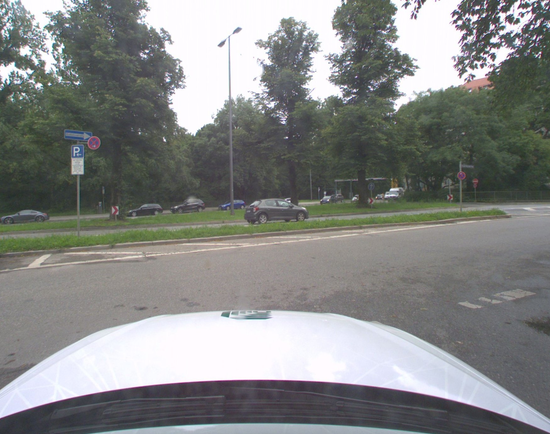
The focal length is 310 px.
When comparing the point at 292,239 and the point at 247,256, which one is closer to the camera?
the point at 247,256

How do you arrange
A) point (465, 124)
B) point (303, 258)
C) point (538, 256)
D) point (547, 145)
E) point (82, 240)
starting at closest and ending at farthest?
point (303, 258), point (538, 256), point (82, 240), point (465, 124), point (547, 145)

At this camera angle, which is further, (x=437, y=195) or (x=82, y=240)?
(x=437, y=195)

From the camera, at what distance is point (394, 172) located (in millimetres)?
32317

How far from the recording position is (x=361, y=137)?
25.6 metres

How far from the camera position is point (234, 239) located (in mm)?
10607

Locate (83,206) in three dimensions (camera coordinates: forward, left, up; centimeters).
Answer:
(4103, 2769, 141)

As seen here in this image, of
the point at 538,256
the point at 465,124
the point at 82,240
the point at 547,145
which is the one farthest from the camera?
the point at 547,145

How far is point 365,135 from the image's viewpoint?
25.3 metres

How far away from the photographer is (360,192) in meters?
30.3

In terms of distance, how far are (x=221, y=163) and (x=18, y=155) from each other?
108 feet

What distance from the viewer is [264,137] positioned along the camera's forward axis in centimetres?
3190

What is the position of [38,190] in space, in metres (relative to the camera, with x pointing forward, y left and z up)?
(37.59, 31.85, 3.47)

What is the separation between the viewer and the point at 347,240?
33.9 ft

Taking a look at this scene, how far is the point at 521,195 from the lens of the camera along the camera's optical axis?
46.7m

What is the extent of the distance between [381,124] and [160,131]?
17.1m

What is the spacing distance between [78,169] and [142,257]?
43.4m

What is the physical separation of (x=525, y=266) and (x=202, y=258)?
273 inches

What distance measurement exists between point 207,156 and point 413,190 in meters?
31.6

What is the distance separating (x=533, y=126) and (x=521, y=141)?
14081mm

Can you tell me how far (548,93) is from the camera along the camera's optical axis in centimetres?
788

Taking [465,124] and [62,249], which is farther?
[465,124]

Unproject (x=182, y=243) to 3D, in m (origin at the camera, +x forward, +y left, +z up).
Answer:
(9.71, 3.05, -0.85)
